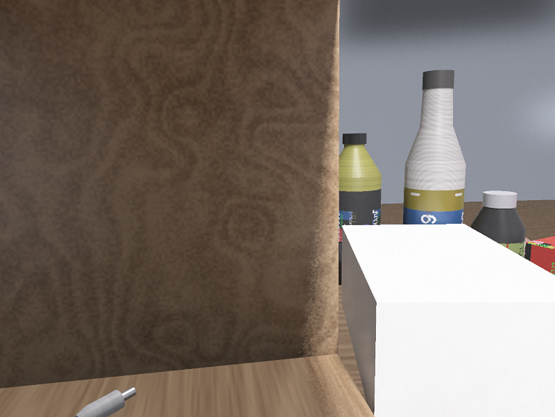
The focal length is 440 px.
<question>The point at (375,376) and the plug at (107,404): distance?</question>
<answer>about 15.7 centimeters</answer>
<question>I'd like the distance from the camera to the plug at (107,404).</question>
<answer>about 25.6 centimeters</answer>
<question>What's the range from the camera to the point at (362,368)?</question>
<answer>about 30.5 centimeters</answer>
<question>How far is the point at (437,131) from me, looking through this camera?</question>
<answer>about 43.5 centimeters</answer>
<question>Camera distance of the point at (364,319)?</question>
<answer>about 29.2 centimeters</answer>
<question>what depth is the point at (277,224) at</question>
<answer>about 30.2 centimeters</answer>
